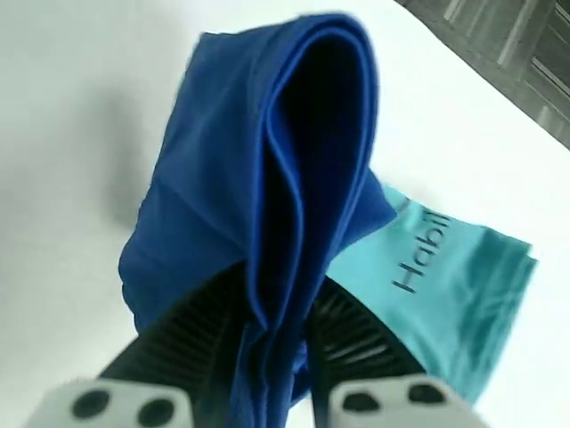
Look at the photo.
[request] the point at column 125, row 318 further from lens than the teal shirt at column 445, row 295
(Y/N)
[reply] N
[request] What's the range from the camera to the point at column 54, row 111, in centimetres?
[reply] 25.6 centimetres
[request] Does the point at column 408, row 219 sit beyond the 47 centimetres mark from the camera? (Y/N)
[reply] N
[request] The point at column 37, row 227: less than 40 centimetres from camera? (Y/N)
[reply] Y
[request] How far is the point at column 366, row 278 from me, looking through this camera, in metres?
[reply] 0.301 metres
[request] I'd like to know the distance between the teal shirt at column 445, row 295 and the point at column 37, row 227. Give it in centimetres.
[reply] 29.4 centimetres
